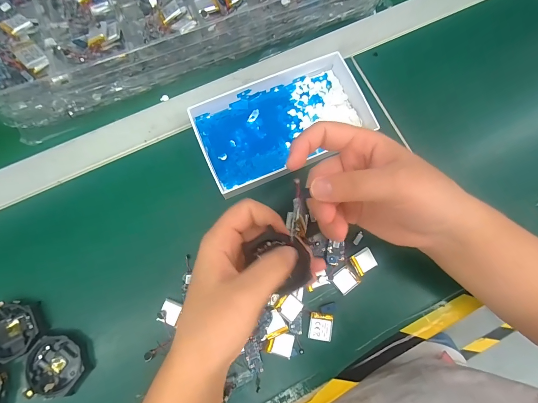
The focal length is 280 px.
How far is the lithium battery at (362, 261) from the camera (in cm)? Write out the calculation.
Endpoints: (354, 267), (373, 255)
Real size ≈ 2.2 cm
Size in the image = √((373 - 354)² + (267 - 255)²) = 22 px
Depth = focal length · real size / size in the image = 280 · 2.2 / 22 = 28.0 cm
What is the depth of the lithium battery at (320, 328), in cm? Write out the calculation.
Endpoints: (322, 313), (319, 340)
Real size ≈ 2.6 cm
Size in the image = √((322 - 319)² + (340 - 313)²) = 27 px
Depth = focal length · real size / size in the image = 280 · 2.6 / 27 = 27.0 cm
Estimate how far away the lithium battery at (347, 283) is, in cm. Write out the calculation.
Endpoints: (338, 271), (353, 289)
Real size ≈ 2.3 cm
Size in the image = √((353 - 338)² + (289 - 271)²) = 23 px
Depth = focal length · real size / size in the image = 280 · 2.3 / 23 = 28.0 cm
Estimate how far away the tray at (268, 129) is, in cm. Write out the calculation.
Endpoints: (203, 154), (360, 89)
Real size ≈ 18.1 cm
Size in the image = √((360 - 203)² + (154 - 89)²) = 170 px
Depth = focal length · real size / size in the image = 280 · 18.1 / 170 = 29.8 cm
